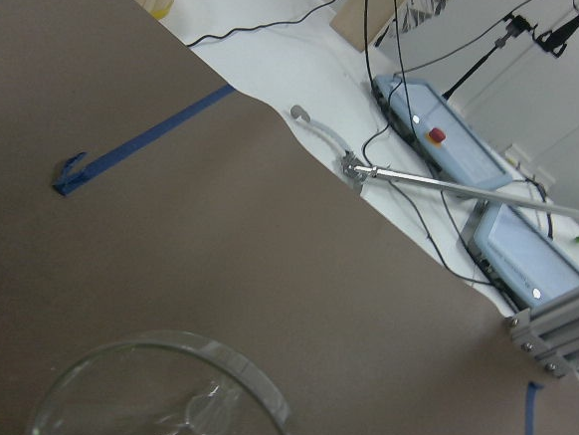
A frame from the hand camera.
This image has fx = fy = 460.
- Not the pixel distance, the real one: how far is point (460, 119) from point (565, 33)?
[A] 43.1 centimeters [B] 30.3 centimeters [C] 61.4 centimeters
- B
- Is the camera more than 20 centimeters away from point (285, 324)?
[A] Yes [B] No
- A
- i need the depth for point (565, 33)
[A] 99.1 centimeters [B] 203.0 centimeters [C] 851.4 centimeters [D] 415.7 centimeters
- A
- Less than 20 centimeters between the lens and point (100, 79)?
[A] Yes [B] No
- B
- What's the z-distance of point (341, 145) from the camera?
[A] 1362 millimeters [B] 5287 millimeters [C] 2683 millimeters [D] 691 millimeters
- D
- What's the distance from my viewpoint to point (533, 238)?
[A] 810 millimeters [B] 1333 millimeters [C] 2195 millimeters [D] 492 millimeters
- A
